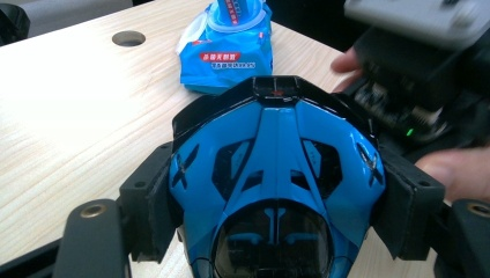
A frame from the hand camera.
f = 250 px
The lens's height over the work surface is 22.1 centimetres.
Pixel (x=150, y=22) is 0.0 centimetres above the work surface.
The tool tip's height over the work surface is 13.3 centimetres.
